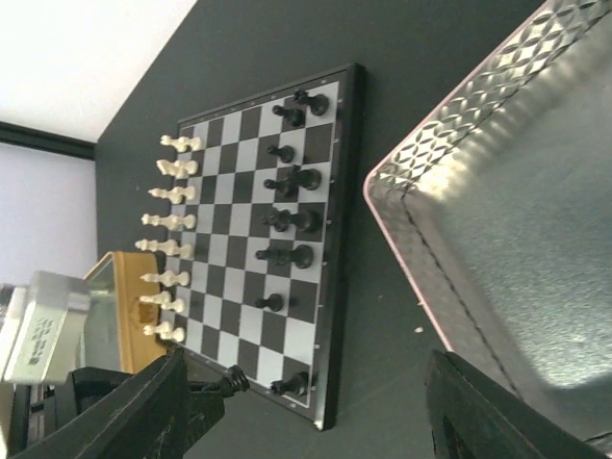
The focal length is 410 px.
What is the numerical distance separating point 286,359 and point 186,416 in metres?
0.24

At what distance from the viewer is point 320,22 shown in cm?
36.4

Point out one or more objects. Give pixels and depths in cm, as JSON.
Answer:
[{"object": "tin", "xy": [457, 118], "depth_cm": 23.4}]

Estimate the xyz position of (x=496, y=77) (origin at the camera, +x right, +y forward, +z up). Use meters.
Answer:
(0.101, 0.217, 0.080)

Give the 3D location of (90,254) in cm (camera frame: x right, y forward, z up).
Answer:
(-42.6, 78.8, -4.9)

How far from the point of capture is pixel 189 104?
1.731ft

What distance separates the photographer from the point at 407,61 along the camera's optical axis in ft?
0.97

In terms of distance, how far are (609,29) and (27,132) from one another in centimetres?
89.0

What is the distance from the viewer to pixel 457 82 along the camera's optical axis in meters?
0.27

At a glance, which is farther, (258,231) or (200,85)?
(200,85)

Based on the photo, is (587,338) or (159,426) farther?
(587,338)

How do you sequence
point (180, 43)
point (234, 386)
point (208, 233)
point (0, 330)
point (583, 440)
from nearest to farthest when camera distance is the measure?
point (0, 330), point (583, 440), point (234, 386), point (208, 233), point (180, 43)

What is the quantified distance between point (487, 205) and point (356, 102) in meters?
0.13

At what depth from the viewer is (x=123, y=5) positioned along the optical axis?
0.57m

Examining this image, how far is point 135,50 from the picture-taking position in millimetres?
642

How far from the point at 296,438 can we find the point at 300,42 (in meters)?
0.35

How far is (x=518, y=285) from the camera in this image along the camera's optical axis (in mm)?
228

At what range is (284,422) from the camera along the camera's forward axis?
1.140 feet
